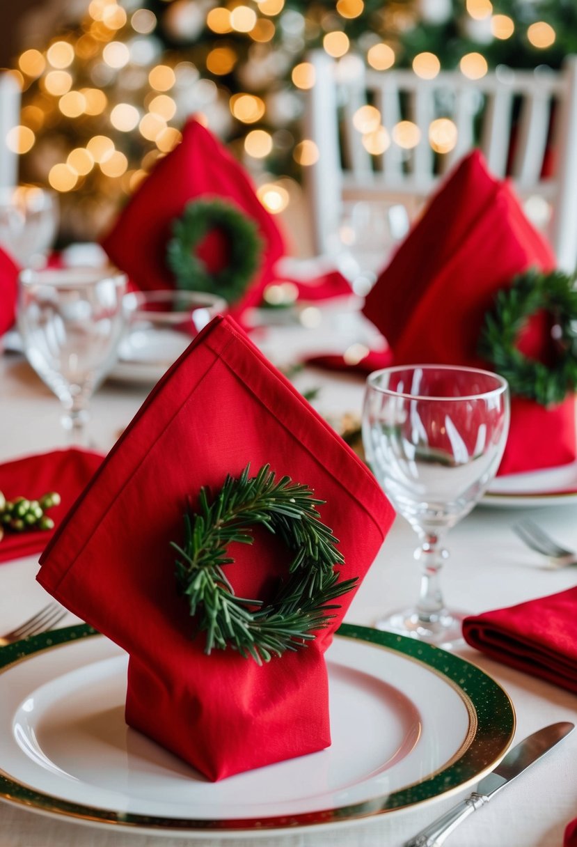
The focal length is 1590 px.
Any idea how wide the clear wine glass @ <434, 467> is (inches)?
About 3.0 in.
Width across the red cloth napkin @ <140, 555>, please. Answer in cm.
About 22.1 cm.
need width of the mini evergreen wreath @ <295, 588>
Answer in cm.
About 9.5 cm.
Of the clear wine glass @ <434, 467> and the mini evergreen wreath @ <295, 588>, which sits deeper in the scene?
The clear wine glass.
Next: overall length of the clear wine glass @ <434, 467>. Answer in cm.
About 16.6 cm.
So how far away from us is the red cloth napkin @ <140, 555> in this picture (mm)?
About 766 mm.
